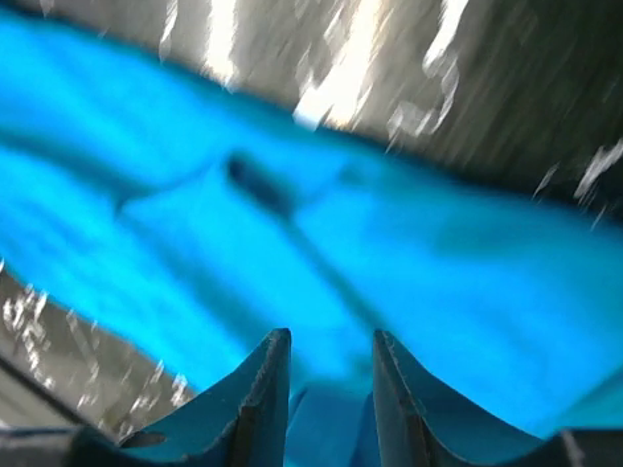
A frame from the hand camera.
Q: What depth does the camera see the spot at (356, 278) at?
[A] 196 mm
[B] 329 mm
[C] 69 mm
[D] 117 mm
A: [A] 196 mm
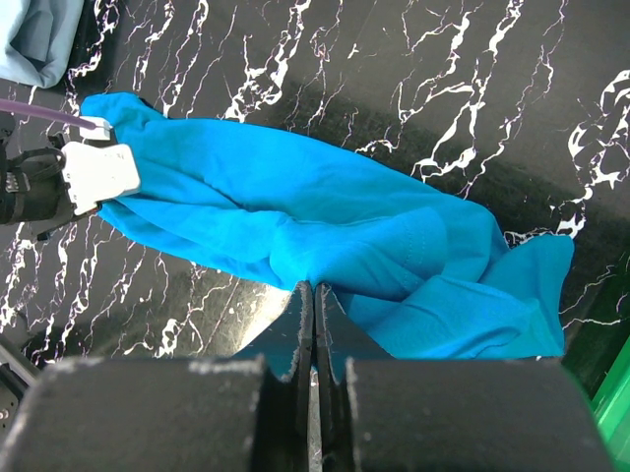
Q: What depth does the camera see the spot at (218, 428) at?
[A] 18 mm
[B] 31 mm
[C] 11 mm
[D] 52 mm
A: [B] 31 mm
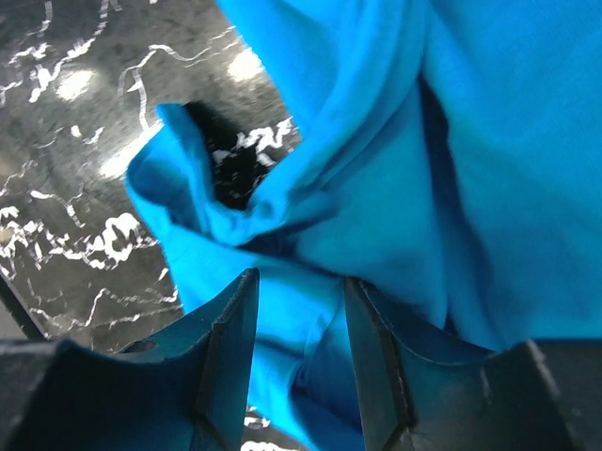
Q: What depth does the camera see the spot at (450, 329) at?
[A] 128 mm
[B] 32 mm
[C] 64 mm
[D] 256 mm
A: [A] 128 mm
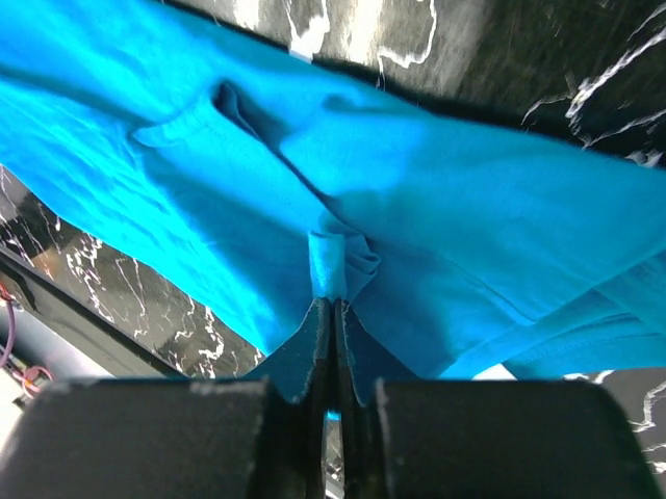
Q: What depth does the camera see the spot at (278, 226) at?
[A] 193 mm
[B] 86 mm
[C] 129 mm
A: [A] 193 mm
